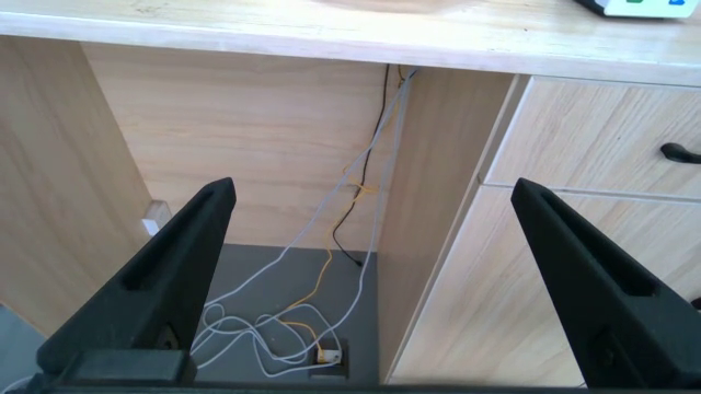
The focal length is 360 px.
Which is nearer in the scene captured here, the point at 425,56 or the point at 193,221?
the point at 193,221

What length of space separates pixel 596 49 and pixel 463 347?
59.2 cm

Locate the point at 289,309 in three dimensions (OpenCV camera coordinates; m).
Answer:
(-0.201, 0.347, 1.209)

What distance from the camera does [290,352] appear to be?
1125 millimetres

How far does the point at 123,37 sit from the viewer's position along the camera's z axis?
309 mm

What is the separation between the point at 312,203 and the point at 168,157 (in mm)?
448

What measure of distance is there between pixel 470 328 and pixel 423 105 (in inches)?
16.86

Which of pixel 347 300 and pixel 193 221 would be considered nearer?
pixel 193 221

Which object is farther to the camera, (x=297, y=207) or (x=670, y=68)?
(x=297, y=207)

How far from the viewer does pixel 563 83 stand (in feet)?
1.067

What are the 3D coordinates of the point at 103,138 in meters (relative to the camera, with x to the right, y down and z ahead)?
(-0.640, -0.165, 0.962)

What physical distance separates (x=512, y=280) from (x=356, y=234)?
771 millimetres

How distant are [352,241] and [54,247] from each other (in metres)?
0.827

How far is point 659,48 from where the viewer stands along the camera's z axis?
341 mm

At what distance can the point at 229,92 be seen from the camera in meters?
0.931

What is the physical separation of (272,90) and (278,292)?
0.669 meters

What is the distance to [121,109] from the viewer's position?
0.983 metres

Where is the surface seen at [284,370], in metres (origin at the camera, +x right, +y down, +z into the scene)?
(-0.198, 0.495, 1.096)

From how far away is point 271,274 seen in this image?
1294 mm

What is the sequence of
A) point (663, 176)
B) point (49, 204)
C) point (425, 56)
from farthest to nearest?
point (49, 204), point (663, 176), point (425, 56)

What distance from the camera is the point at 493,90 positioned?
0.386 metres

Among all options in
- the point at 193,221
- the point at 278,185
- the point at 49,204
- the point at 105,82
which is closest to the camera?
the point at 193,221

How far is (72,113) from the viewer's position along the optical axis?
857 millimetres
